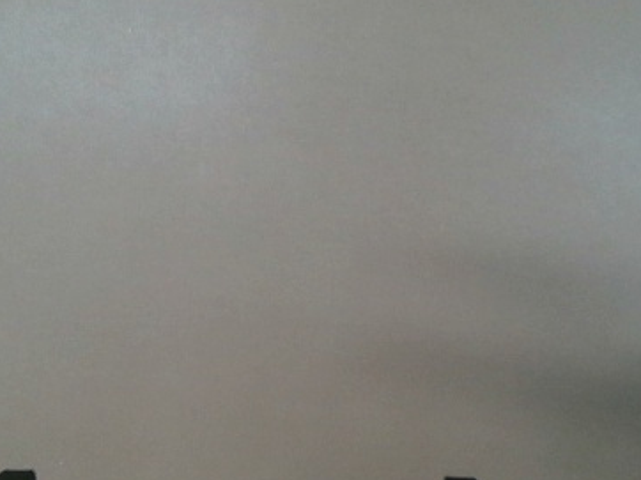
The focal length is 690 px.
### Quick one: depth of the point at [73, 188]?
~60.6 cm

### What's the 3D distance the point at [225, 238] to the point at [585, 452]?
~38.1 cm

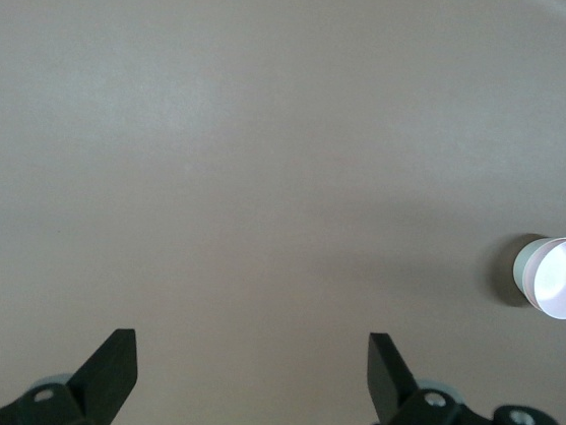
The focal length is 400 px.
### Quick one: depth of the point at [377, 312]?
~63.1 cm

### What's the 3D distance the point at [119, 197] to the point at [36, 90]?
~19.9 cm

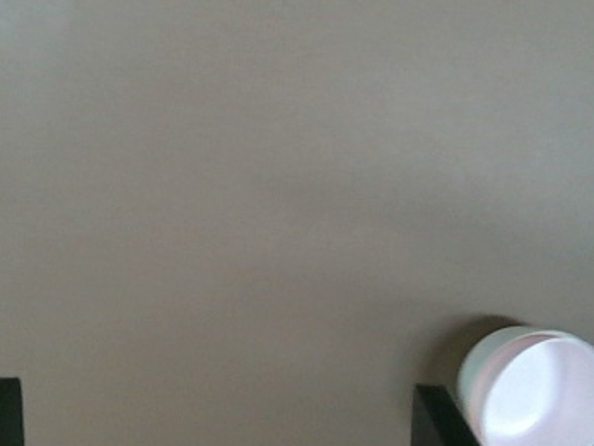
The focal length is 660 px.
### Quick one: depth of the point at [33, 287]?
~51.3 cm

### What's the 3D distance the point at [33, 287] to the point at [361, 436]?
~29.9 cm

